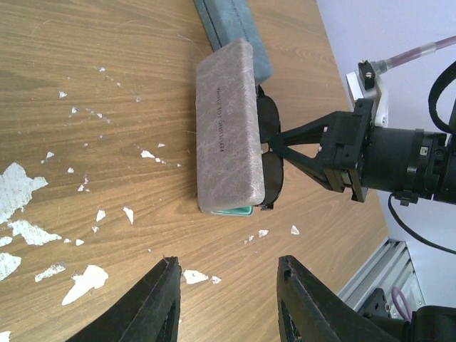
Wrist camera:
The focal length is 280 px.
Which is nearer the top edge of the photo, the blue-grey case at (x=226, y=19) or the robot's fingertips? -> the blue-grey case at (x=226, y=19)
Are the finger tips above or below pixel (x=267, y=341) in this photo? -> above
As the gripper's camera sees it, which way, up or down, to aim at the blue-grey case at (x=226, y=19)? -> up
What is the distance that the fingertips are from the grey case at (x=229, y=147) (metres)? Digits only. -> 0.162
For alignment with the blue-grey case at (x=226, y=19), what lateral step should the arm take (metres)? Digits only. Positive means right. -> -0.001
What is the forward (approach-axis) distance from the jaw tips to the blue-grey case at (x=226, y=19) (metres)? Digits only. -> 0.311
